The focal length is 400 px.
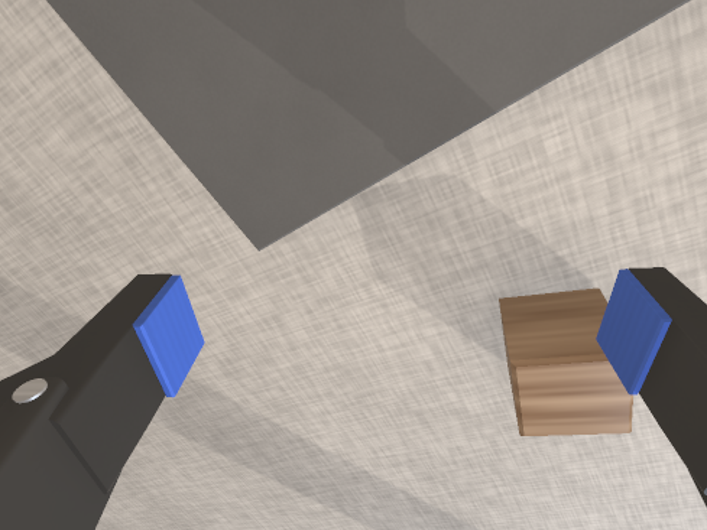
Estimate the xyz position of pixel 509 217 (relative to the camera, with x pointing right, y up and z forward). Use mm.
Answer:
(55, 17, 135)

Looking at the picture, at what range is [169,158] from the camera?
151mm

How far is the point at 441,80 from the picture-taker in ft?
0.319

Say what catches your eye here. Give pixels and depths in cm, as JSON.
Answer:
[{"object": "cube", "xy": [563, 366], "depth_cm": 11.9}]

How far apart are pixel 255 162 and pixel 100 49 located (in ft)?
0.163

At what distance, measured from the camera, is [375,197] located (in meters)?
0.142

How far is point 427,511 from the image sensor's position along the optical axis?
24.0cm

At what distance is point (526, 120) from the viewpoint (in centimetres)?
11.7

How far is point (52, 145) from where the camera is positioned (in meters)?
0.159

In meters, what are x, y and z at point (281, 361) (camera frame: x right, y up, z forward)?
(-0.033, -0.045, 0.197)

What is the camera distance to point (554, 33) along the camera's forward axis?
0.284ft

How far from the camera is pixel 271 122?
0.370 feet

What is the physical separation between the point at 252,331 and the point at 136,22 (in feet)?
0.414
